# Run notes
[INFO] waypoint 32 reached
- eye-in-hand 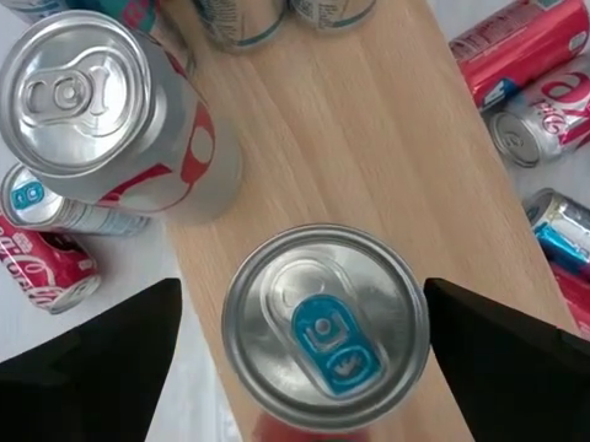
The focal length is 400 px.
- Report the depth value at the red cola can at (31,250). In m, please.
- 0.328 metres.
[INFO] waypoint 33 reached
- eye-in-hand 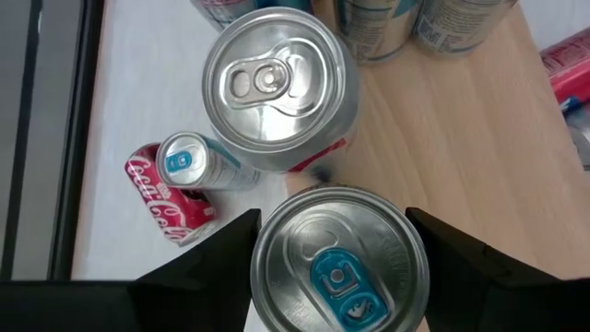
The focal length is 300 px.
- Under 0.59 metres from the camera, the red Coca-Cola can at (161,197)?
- Yep.
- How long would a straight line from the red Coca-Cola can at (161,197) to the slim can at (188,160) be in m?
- 0.106 metres.
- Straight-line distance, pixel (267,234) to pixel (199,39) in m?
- 0.398 metres.
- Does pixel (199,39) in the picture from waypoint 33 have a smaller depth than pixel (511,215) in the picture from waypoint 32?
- Nope.
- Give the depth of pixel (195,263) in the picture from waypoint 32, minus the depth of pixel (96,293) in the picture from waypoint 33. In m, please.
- 0.202 metres.
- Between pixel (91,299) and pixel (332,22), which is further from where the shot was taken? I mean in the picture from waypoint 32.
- Pixel (91,299).
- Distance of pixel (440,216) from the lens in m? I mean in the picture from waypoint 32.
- 0.232 metres.
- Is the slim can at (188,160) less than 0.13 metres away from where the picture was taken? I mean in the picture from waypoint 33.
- Nope.
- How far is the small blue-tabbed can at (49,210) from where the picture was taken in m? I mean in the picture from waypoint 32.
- 0.259 metres.
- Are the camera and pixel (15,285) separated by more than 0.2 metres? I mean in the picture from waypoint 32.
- Yep.
